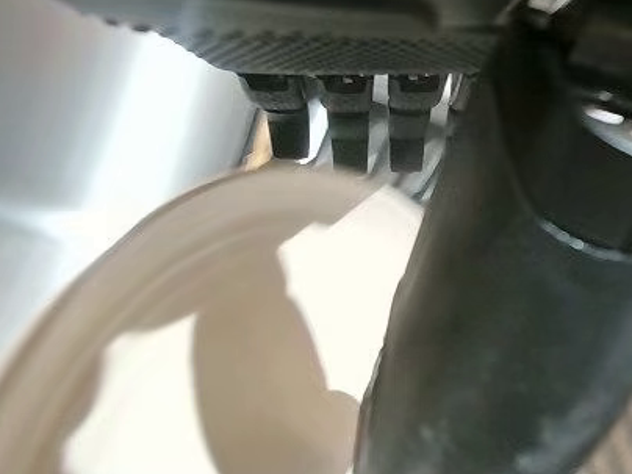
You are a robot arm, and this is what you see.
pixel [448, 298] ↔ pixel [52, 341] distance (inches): 3
